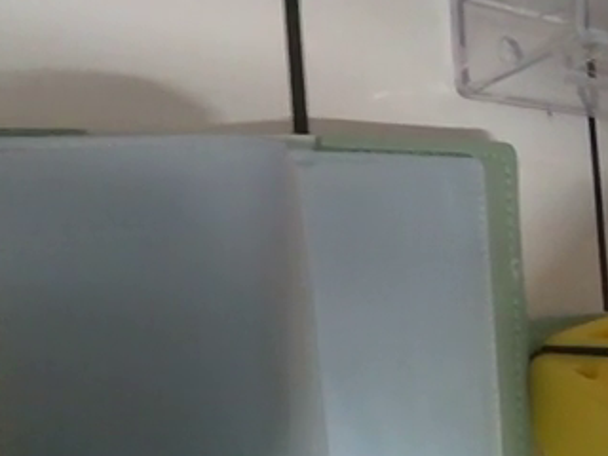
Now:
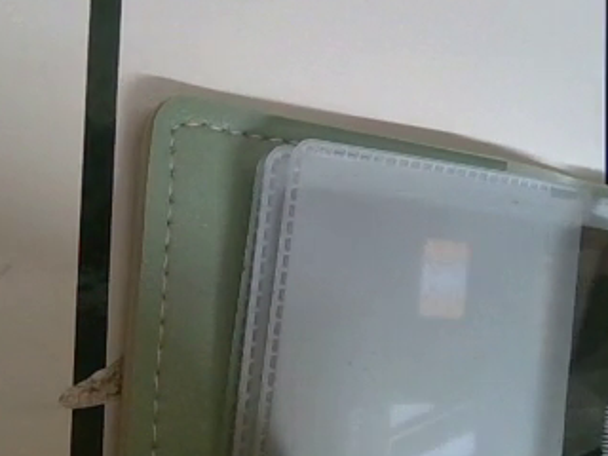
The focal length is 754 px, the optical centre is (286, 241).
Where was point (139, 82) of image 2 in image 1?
out of view
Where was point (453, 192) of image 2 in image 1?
[58, 161]
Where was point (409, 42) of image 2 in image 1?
[20, 6]
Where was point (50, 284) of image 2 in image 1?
out of view
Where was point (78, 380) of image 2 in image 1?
out of view
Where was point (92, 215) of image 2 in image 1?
out of view
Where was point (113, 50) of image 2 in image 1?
out of view
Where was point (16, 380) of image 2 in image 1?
out of view
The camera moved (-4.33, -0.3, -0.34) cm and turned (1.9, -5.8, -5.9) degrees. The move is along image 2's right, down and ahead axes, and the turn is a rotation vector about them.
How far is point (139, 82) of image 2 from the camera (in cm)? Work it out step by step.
Same point in image 1: out of view, so can't triangulate
Estimated depth ≈ 9.4 cm
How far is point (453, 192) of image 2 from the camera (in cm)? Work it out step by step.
Same point in image 1: (58, 161)
Lens distortion: small
With the camera's turn undone = (58, 161) rotated by (-1.9, 5.8, 5.9) degrees = (147, 169)
Disparity in x = 147 − 453 = -306 px
Pixels from centre = 147 − 286 = -139 px
Depth = (focal length × move right − pixels from centre × move ahead) ÷ disparity = (754 × (-4.33) − (-139) × (-0.34)) ÷ (-306) = (-3264.82 − 47.26) ÷ (-306) = -3312.08 ÷ (-306) = 10.8 cm
